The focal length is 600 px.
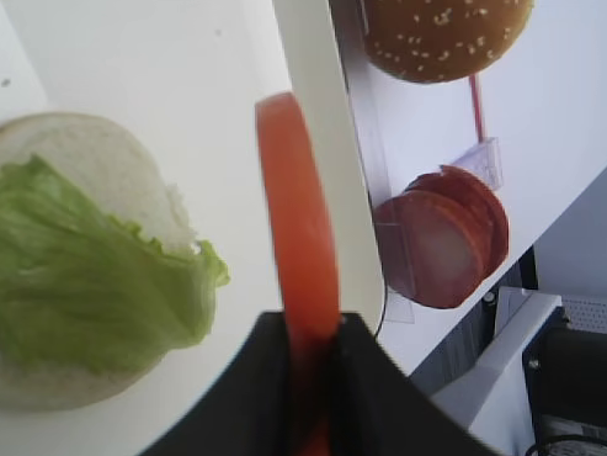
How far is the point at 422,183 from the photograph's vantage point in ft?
1.008

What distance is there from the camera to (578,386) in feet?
1.377

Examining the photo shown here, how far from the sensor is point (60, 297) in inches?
6.82

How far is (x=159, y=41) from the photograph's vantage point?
8.67 inches

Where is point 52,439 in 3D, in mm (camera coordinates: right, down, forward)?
(-80, 67, 195)

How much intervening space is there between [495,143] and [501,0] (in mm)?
194

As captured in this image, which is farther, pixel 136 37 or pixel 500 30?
pixel 500 30

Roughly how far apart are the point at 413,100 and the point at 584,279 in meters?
1.817

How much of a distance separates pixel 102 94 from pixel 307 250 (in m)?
0.131

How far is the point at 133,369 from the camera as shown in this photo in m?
0.196

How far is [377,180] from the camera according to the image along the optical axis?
28.4 cm

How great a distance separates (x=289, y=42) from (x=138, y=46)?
0.252 ft

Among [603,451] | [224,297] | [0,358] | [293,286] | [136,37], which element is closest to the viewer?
[293,286]

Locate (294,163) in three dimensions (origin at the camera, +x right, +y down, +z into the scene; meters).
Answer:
(-0.002, -0.012, 0.107)

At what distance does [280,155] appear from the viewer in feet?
0.355

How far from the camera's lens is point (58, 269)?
0.165 m

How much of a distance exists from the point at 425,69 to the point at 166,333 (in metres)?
0.163

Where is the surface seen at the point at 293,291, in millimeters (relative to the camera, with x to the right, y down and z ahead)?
(-2, 11, 104)

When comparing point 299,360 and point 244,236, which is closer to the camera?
point 299,360

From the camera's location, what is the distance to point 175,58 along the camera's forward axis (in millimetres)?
226

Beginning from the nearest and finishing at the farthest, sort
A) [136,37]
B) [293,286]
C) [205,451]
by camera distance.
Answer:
[205,451] < [293,286] < [136,37]

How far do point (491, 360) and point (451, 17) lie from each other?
0.864ft

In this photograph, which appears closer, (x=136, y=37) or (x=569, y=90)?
(x=136, y=37)
